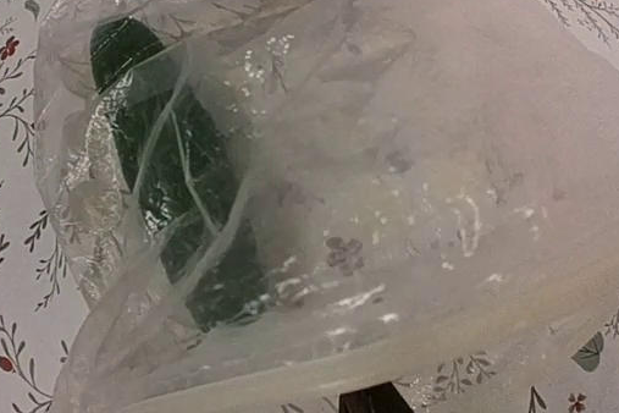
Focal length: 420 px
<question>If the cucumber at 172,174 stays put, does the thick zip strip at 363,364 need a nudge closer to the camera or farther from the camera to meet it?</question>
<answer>Farther.</answer>
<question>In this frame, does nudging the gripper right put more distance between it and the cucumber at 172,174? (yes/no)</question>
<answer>Yes.</answer>
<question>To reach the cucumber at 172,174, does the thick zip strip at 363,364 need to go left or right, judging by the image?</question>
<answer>Left.</answer>
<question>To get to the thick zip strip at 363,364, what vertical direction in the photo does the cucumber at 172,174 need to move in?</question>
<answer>Down.</answer>
